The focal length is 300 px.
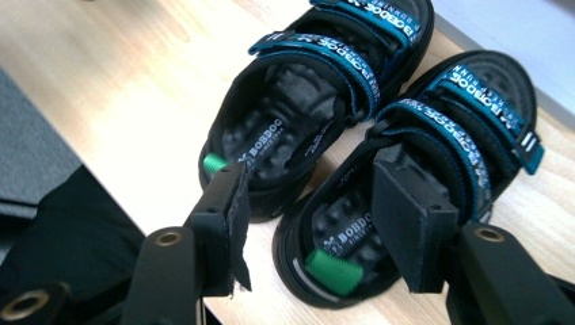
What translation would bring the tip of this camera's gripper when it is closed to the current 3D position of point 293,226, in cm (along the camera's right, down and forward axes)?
(-0.5, 3.0, 5.4)

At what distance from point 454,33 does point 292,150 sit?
5.82 inches

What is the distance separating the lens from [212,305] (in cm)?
20.3

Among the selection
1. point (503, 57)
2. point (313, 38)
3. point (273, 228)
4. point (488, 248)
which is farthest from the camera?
point (273, 228)

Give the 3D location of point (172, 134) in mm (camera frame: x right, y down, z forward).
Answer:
(-88, -21, 226)

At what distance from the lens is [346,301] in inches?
6.43

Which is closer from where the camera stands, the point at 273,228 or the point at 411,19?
the point at 411,19

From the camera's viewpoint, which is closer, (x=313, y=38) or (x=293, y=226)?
(x=313, y=38)

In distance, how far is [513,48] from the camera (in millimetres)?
202

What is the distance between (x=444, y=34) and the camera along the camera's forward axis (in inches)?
8.52

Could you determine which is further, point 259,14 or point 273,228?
point 259,14

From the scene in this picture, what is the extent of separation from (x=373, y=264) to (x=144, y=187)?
0.560 feet

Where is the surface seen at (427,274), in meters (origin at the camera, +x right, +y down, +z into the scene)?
(0.036, 0.028, 0.074)

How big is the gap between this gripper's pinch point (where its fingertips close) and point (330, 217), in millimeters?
71

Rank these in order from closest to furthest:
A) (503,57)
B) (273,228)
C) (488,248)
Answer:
(488,248) < (503,57) < (273,228)

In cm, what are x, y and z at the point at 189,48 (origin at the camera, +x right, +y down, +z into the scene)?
(-7.9, -9.2, 23.7)

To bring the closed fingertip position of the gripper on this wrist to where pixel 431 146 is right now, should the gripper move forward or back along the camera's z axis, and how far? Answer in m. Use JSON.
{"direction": "forward", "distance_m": 0.030}

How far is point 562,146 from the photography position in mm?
197

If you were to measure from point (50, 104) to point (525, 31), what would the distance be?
36.5 centimetres

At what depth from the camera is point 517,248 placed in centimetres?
6.1

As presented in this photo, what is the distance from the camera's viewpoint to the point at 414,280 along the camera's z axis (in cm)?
7.7

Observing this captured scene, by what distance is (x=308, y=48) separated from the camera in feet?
0.439

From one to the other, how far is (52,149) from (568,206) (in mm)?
1253

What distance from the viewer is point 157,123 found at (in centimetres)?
22.9

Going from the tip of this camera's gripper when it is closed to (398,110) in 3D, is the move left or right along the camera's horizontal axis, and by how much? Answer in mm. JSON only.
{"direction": "right", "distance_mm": 47}

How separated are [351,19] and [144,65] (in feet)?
0.565
